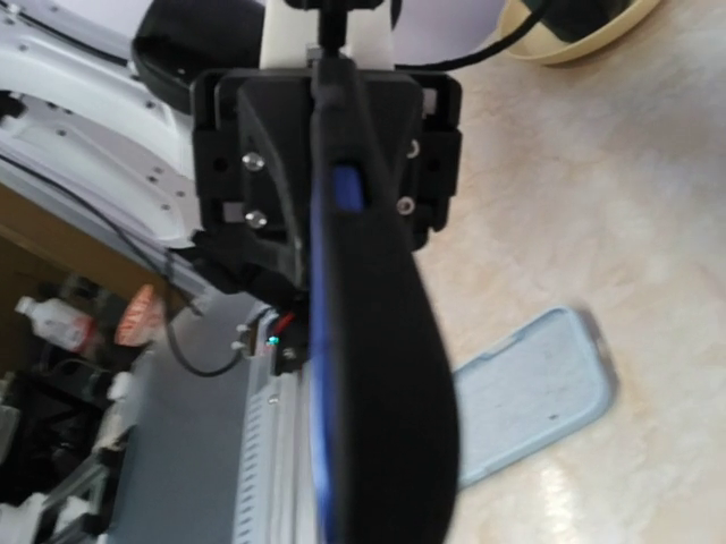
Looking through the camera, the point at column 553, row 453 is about 29.6 cm away.
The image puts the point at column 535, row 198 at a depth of 41.2 cm.
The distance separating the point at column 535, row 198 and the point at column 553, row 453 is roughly 19.3 cm.
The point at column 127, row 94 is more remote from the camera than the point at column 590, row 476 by 5.7 cm.
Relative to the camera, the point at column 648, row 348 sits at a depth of 28.3 cm.
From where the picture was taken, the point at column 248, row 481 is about 51.3 cm away.
